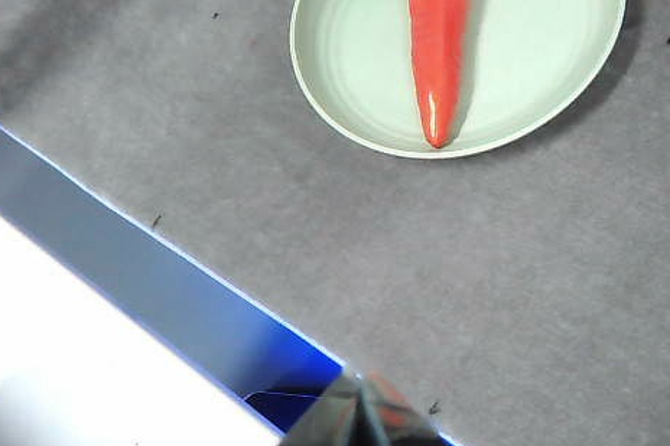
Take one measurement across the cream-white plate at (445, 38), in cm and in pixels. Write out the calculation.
Physical size ~ 19.6 cm
Endpoints: (290, 38), (615, 38)
Apparent size = 615 - 290 = 325 px
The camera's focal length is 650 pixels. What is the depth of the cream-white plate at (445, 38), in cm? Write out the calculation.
Distance = focal length * physical size / apparent size = 650 * 19.6 / 325 = 39.2 cm
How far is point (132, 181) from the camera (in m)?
0.44
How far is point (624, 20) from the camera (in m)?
0.38
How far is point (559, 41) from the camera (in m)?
0.39
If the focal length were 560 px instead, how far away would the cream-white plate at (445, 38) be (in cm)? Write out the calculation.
Distance = focal length * physical size / apparent size = 560 * 19.6 / 325 = 33.8 cm
